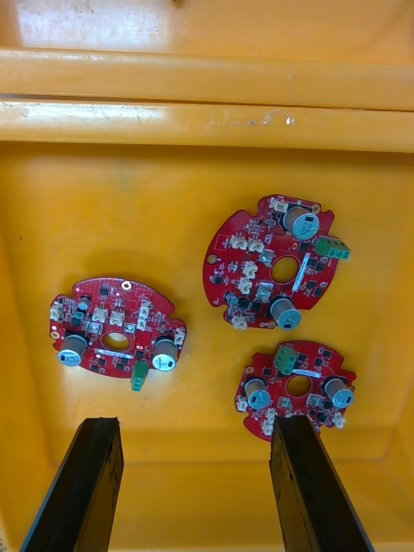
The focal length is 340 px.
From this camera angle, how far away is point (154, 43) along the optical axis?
174 mm

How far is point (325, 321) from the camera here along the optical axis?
0.246m

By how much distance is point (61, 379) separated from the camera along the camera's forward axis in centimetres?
25.9

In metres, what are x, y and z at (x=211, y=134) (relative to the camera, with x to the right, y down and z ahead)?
(0.005, -0.053, 0.133)

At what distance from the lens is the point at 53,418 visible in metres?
0.276

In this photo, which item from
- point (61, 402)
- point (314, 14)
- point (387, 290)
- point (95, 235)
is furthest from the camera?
point (61, 402)

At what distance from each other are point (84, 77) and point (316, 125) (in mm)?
90

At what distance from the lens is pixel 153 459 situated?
0.297 meters

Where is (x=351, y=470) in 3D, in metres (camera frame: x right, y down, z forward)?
(0.139, 0.184, 0.304)

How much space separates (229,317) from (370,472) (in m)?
0.216

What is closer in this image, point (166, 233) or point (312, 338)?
point (166, 233)

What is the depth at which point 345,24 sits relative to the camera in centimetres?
17.4

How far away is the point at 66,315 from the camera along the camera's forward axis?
0.227 metres

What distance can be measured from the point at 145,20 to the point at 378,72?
11.7 cm

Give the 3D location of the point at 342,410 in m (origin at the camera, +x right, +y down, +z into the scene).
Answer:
(0.115, 0.114, 0.268)

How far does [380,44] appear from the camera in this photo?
177mm

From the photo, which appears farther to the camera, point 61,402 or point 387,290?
point 61,402

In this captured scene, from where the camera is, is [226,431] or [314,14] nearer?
[314,14]

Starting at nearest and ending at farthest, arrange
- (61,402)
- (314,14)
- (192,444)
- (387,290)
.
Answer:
(314,14)
(387,290)
(61,402)
(192,444)

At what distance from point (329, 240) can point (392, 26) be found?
0.116 metres

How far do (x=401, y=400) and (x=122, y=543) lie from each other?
25.1cm

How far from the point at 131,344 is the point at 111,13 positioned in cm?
19.5

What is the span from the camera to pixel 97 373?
9.89 inches
